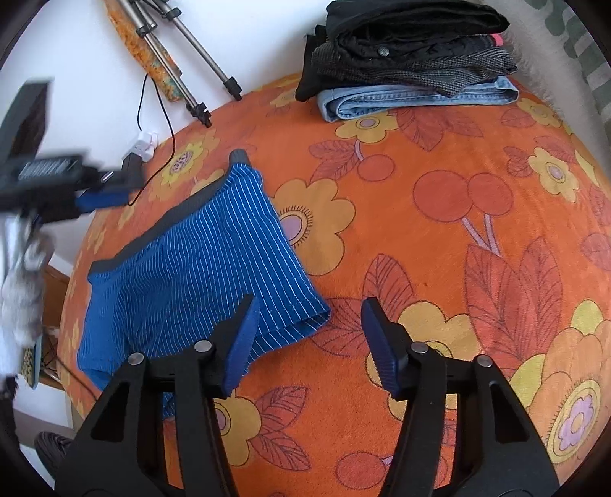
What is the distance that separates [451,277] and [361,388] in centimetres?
8.3

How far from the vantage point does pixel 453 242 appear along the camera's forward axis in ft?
0.43

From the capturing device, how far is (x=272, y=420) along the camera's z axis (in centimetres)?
11.4

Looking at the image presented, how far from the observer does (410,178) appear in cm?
16.6

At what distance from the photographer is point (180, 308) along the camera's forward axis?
17.2 cm

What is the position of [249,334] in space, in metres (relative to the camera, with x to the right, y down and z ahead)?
(-0.024, 0.038, 0.090)

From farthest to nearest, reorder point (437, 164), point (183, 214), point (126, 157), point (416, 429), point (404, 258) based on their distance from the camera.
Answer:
1. point (126, 157)
2. point (183, 214)
3. point (437, 164)
4. point (404, 258)
5. point (416, 429)

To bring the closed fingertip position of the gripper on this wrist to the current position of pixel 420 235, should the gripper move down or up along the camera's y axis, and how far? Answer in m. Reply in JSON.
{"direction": "up", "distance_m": 0.041}

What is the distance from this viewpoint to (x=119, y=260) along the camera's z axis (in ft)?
0.87

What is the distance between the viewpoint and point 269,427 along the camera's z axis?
112 millimetres

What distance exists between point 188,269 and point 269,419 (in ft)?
0.46

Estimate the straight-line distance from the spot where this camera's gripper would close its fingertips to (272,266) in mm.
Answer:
40

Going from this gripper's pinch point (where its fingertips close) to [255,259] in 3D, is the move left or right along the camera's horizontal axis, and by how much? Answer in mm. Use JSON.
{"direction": "left", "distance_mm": 37}

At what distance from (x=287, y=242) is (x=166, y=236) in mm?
147

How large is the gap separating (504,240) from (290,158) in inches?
7.99

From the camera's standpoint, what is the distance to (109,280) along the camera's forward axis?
25.3cm

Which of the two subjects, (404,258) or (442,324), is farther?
(404,258)

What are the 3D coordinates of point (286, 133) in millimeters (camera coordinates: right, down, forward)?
(-23, -129, 258)

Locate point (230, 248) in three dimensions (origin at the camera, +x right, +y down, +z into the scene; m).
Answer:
(-0.060, 0.005, 0.179)

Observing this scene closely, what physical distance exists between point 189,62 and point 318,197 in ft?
1.38

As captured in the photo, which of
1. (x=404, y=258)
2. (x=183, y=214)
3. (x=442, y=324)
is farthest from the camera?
(x=183, y=214)

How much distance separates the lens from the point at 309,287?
0.14 metres

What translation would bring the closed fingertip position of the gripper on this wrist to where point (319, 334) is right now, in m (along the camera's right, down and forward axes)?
(0.006, 0.019, 0.005)

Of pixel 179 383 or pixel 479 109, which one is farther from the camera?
pixel 479 109

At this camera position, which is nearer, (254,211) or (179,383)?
(179,383)

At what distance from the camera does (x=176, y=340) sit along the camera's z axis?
15.8 cm

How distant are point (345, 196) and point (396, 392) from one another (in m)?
0.14
